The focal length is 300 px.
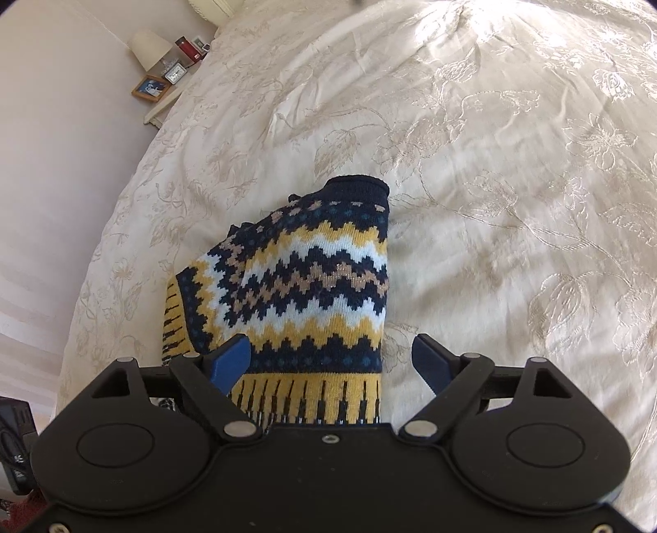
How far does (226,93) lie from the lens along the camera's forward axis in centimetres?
59.3

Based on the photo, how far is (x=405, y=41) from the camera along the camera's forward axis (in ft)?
1.203

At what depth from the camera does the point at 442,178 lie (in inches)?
9.74

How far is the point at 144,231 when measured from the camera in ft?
1.555

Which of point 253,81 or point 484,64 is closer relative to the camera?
point 484,64

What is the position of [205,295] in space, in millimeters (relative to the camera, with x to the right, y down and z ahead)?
(-119, 26, 270)

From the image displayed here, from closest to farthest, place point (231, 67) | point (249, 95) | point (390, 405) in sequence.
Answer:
point (390, 405) → point (249, 95) → point (231, 67)

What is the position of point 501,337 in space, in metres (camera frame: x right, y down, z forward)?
(0.110, 0.046, 0.174)

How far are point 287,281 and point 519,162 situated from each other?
21.7cm

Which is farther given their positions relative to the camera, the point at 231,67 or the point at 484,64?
the point at 231,67

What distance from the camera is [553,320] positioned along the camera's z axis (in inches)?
6.25

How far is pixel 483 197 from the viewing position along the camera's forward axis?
0.723ft

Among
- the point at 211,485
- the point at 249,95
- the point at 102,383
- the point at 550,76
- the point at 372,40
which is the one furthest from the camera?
the point at 249,95

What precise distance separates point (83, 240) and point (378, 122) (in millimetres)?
1403

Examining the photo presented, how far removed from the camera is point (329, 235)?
0.217 metres

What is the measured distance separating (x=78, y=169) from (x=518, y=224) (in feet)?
5.364

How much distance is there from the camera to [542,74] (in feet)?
0.745

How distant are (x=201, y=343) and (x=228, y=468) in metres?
0.230

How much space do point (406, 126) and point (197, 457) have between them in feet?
1.050

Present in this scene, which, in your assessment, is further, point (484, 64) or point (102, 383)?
point (484, 64)

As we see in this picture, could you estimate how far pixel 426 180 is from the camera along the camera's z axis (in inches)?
9.97

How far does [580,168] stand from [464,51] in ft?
0.752

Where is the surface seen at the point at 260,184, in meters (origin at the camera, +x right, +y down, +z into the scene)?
(-0.088, -0.100, 0.355)
